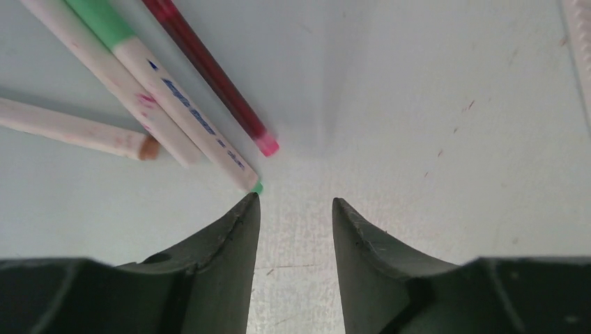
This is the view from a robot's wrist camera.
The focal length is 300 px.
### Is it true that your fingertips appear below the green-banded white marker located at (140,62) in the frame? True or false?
true

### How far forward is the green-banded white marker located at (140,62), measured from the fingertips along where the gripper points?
3.2 centimetres

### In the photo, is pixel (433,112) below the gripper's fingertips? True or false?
false

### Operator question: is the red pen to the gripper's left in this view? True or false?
true

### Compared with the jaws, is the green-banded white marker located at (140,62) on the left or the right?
left

